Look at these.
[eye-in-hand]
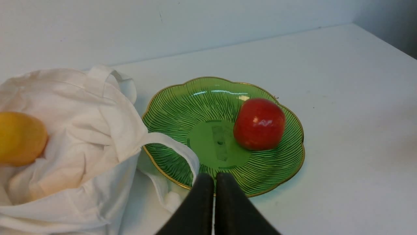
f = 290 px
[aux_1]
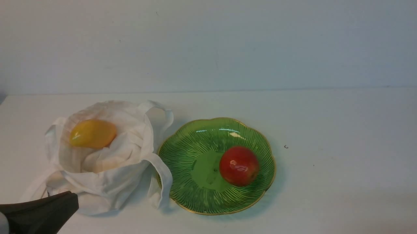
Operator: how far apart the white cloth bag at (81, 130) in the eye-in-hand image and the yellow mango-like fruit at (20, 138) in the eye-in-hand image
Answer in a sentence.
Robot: The distance separating the white cloth bag at (81, 130) in the eye-in-hand image and the yellow mango-like fruit at (20, 138) in the eye-in-hand image is roughly 0.100 metres.
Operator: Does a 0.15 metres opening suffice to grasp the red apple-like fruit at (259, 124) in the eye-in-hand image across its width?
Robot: Yep
